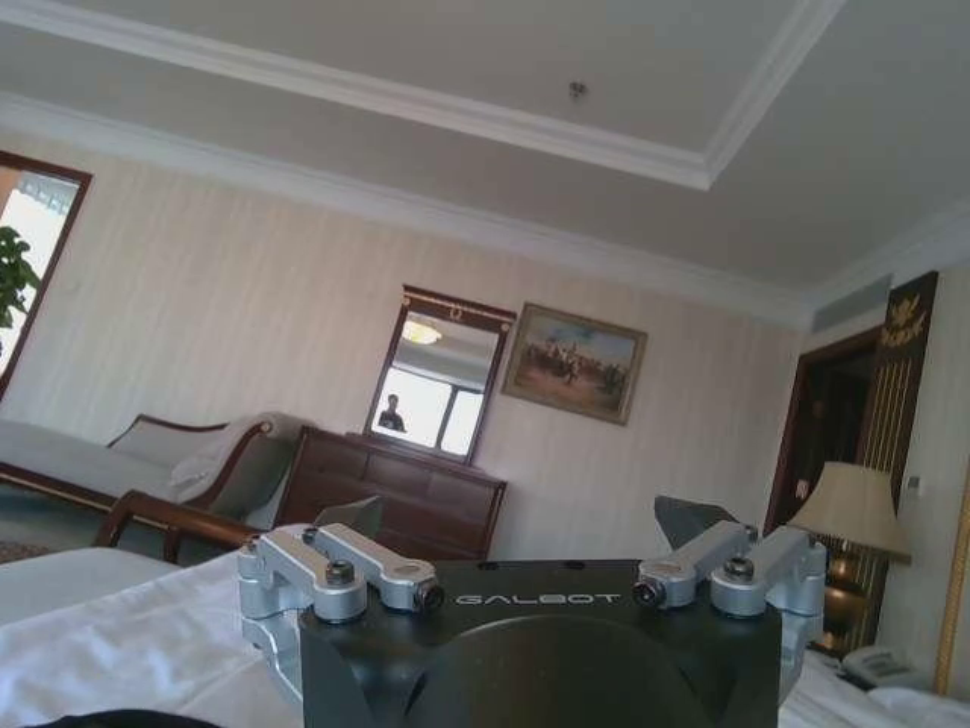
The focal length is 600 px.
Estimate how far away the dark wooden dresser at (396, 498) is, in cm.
317.8
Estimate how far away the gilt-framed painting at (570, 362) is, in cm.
367.1
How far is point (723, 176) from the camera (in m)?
2.733
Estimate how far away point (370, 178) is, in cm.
373.4
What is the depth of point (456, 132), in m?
2.956
